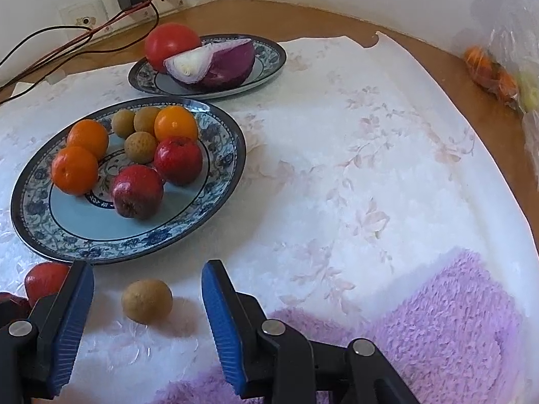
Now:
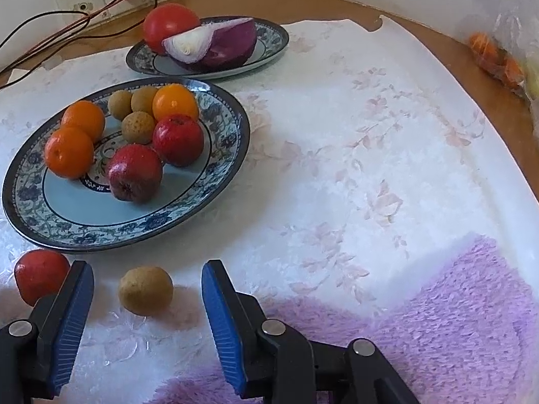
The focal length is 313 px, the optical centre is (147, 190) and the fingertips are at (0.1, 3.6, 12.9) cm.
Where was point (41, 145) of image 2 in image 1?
[48, 162]
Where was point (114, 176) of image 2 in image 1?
[118, 195]
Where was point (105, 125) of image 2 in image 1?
[109, 143]
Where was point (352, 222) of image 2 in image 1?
[341, 238]
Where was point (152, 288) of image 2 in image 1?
[154, 300]
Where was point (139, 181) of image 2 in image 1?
[141, 200]
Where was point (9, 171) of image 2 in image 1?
[16, 186]
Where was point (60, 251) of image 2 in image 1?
[67, 264]
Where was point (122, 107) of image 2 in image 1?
[125, 126]
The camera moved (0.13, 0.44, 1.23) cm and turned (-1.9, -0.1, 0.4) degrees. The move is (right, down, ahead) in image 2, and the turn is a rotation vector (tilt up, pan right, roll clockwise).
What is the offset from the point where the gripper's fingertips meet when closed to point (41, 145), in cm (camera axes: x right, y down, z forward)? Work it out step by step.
In image 1: (48, 162)
Lens distortion: small
Corrected for the turn = (48, 162) rotated by (1.9, 0.1, -0.4) degrees = (48, 152)
Shift in x = 48 - 41 = 7 px, too small to triangulate
Depth ≈ 24.8 cm
Right of the camera ≈ -8.8 cm
Down from the camera ≈ -3.7 cm
From the fingertips = (right, down, depth) - fingertips = (-8.8, -3.7, 24.8) - (0.1, 3.6, 12.9) = (-8.9, -7.3, 11.9) cm
Is that point where the fingertips would close? no
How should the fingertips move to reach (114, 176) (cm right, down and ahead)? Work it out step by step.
In image 1: (118, 195)
Lens distortion: small
Corrected for the turn = (118, 195) rotated by (1.9, 0.1, -0.4) degrees = (119, 185)
Shift in y = 185 - 176 = 9 px, too small to triangulate
Depth ≈ 17.0 cm
Right of the camera = (x - centre x) * depth / focal length = (114 - 147) * 17.0 / 313 = -1.8 cm
Down from the camera = (y - centre y) * depth / focal length = (176 - 190) * 17.0 / 313 = -0.8 cm
From the fingertips = (right, down, depth) - fingertips = (-1.8, -0.8, 17.0) - (0.1, 3.6, 12.9) = (-1.9, -4.4, 4.1) cm
Is that point where the fingertips would close? no
